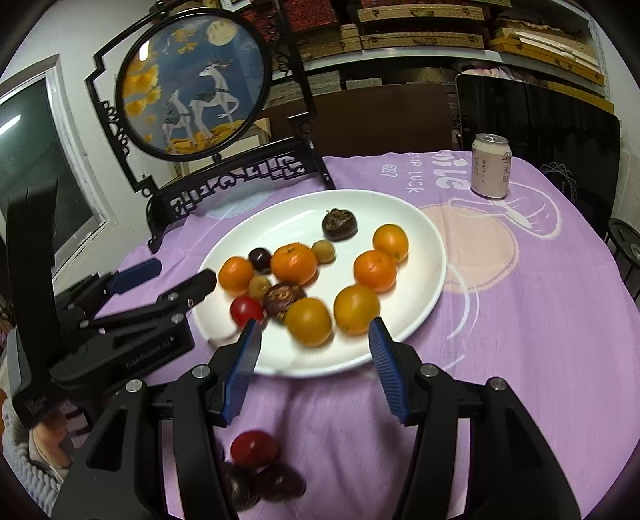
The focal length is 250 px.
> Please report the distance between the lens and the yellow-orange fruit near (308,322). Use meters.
around 0.173 m
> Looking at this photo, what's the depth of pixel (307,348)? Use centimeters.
around 19.0 cm
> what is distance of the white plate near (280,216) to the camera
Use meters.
around 0.333 m
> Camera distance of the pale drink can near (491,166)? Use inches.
around 10.4 in
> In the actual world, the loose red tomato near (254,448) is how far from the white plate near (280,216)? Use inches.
around 11.0 in
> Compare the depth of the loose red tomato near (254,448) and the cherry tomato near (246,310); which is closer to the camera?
the loose red tomato
